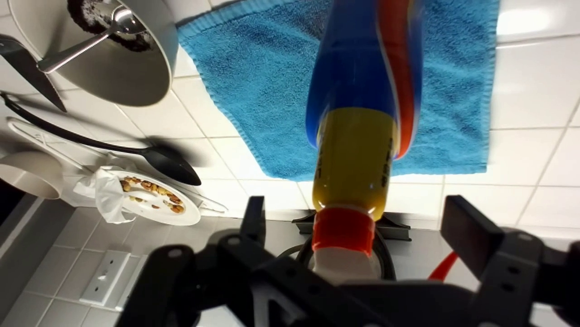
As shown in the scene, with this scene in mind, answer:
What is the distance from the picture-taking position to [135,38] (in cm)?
37.7

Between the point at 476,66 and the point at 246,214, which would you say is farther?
the point at 476,66

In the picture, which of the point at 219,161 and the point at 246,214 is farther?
the point at 219,161

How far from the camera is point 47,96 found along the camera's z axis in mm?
509

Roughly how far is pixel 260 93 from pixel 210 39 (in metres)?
0.09

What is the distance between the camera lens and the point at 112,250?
810 mm

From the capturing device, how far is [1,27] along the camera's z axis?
424mm

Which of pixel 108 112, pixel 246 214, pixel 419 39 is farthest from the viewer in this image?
pixel 108 112

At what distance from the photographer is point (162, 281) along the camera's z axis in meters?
0.10

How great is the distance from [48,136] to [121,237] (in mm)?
309

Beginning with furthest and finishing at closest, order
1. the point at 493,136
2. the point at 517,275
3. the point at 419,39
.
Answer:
the point at 493,136 → the point at 419,39 → the point at 517,275

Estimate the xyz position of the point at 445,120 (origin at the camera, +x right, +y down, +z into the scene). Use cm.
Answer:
(17.1, -5.2, 37.1)

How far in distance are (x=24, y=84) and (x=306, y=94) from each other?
0.45m

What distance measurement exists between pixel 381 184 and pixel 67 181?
0.87 meters

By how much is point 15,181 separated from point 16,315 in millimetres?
337

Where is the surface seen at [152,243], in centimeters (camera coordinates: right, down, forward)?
(-33.3, 18.5, 79.4)

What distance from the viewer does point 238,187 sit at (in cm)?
63.9

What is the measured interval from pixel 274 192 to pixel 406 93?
443 mm

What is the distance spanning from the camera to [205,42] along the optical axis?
1.209 ft

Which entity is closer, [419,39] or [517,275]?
[517,275]

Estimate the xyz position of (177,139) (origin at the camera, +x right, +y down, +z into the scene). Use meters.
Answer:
(-0.189, -0.045, 0.547)

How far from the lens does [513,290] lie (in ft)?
0.28

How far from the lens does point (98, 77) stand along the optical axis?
0.38m
